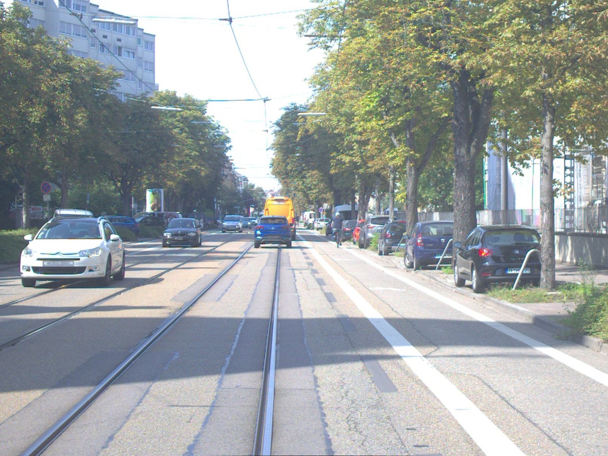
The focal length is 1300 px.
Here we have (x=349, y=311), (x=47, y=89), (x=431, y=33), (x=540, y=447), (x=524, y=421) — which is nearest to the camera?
(x=540, y=447)

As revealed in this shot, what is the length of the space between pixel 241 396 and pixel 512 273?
55.9 ft

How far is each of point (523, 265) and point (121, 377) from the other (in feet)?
53.1

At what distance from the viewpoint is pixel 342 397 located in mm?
11101

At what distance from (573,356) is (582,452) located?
21.9 ft

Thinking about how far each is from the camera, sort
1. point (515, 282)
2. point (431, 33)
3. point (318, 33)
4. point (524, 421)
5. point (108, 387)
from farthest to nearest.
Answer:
1. point (318, 33)
2. point (431, 33)
3. point (515, 282)
4. point (108, 387)
5. point (524, 421)

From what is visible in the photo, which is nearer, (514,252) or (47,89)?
(514,252)

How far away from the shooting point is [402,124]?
4896 cm

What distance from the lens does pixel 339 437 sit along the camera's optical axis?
8995 mm

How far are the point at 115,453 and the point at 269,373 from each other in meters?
4.25

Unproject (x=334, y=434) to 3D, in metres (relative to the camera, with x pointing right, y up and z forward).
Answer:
(0.21, -1.44, 9.14)

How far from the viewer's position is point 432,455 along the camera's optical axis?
8.31 metres

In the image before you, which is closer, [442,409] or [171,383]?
[442,409]

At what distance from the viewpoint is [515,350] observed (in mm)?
15545

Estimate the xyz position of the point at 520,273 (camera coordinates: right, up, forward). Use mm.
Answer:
(4558, -953, 27349)

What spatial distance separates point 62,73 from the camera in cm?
4353

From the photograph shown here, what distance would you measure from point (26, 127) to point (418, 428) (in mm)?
42002

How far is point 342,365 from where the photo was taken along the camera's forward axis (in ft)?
43.9

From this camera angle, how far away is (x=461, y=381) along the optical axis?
12304 mm

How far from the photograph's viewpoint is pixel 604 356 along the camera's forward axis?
50.7 feet

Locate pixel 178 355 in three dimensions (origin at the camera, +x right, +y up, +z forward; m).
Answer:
(-1.38, -1.38, 14.28)

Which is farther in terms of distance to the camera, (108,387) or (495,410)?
(108,387)

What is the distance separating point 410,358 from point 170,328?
190 inches
